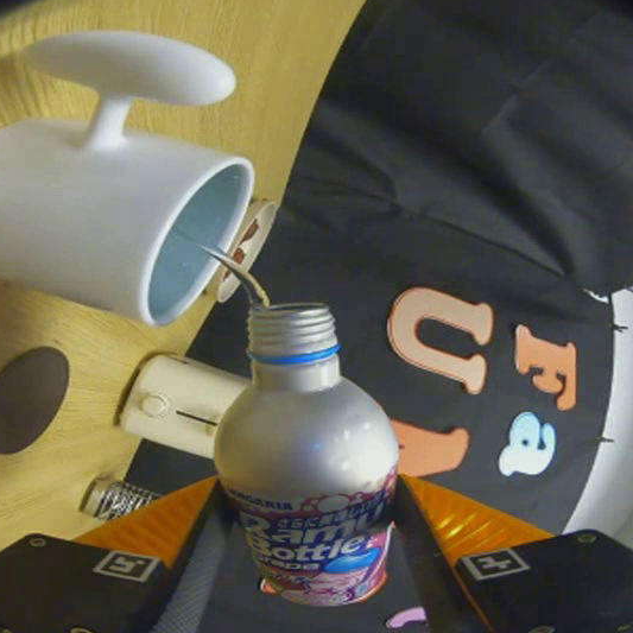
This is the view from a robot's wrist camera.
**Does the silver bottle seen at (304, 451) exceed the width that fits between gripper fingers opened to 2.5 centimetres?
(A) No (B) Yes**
B

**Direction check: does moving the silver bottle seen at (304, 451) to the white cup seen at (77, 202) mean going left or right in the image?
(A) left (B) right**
A

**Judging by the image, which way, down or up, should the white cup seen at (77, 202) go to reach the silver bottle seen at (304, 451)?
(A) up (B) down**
B

